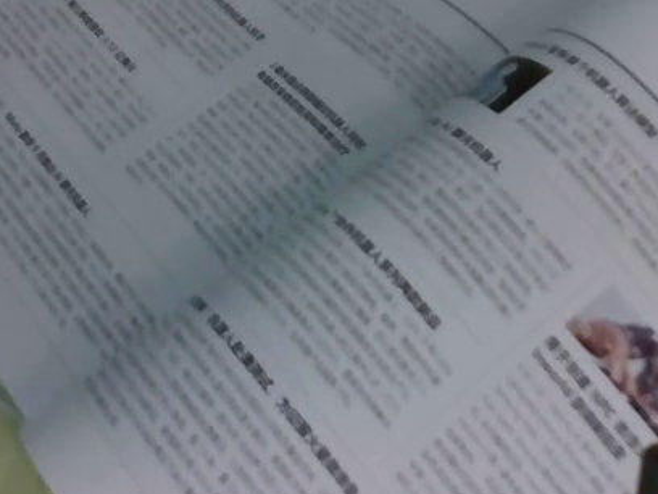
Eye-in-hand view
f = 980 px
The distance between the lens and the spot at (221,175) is 0.365 meters.
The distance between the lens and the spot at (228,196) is 0.360 meters.
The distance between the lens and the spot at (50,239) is 0.360 meters.
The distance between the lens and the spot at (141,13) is 0.404 meters.
